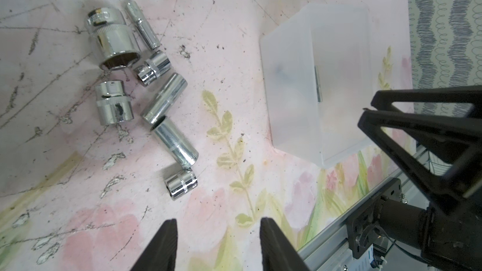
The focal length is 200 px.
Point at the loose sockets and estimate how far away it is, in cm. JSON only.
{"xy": [164, 98], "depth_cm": 16.9}
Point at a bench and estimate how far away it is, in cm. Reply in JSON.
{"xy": [17, 145], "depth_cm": 13.4}
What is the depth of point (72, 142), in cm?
15.0
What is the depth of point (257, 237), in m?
0.242
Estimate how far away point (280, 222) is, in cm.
26.2
